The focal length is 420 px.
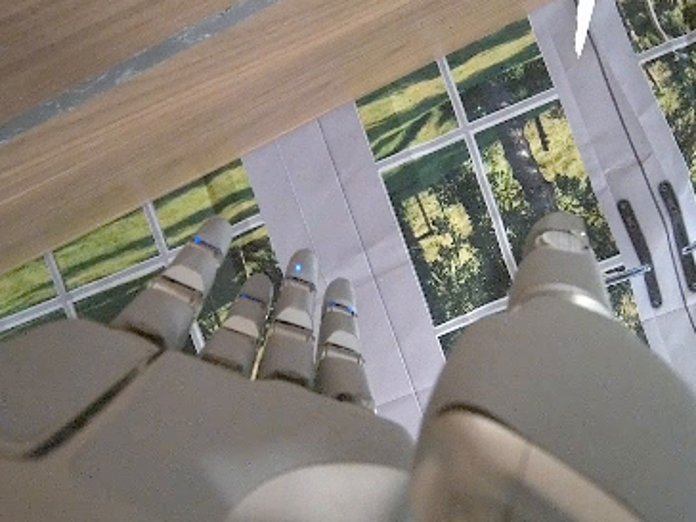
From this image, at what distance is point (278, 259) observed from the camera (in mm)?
520

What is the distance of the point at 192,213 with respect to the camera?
1.713 ft

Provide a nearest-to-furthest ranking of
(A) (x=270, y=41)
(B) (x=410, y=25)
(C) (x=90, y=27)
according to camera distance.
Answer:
(C) (x=90, y=27) < (A) (x=270, y=41) < (B) (x=410, y=25)

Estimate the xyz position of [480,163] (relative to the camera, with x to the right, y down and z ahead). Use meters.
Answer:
(0.162, -0.108, 0.521)

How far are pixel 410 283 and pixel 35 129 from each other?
0.383 metres

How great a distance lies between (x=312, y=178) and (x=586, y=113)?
33.5cm

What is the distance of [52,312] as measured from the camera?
0.520 m

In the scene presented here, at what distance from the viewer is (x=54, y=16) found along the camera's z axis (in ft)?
0.661

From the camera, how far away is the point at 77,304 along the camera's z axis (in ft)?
1.708

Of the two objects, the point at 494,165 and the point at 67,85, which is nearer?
the point at 67,85

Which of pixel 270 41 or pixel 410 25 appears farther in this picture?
pixel 410 25

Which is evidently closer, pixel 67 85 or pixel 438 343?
pixel 67 85

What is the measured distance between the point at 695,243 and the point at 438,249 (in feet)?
0.966

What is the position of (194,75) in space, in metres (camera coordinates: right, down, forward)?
(-0.107, -0.118, 0.302)

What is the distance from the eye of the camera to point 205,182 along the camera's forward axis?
0.523 metres

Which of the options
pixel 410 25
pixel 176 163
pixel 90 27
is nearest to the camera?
pixel 90 27

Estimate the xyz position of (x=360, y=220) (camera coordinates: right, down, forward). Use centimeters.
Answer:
(1.5, -4.4, 52.1)

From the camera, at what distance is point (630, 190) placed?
50.0cm

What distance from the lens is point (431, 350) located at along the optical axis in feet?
1.715

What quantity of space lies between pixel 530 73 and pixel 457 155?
12.5 centimetres

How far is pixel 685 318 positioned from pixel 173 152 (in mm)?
588

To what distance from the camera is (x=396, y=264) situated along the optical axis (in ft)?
1.708

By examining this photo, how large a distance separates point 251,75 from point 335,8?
0.081 metres
